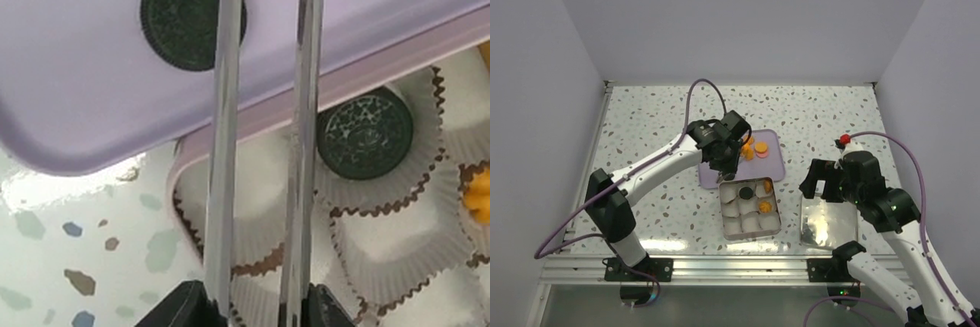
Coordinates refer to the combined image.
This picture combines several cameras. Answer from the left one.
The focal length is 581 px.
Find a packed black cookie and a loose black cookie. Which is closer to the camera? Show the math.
Packed black cookie: at (365, 134), depth ≈ 27.0 cm
Loose black cookie: at (175, 14), depth ≈ 24.5 cm
Compare the depths: 24.5 < 27.0
Answer: loose black cookie
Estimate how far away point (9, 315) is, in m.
0.310
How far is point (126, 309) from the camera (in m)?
0.316
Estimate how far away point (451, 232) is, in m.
0.289
